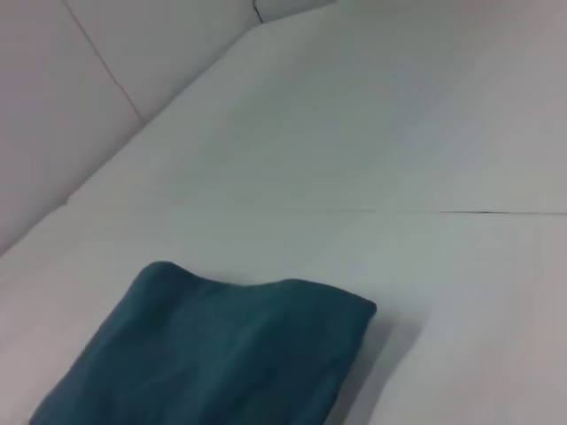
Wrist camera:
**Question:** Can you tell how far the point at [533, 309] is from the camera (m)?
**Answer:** 0.336 metres.

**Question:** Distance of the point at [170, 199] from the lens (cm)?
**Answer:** 71.1 centimetres.

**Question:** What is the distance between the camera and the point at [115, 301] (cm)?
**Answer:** 57.9 centimetres.

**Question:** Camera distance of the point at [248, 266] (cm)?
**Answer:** 51.0 centimetres.

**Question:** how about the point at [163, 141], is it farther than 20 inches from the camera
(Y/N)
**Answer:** Y.

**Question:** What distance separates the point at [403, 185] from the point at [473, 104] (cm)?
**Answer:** 12.9 centimetres.

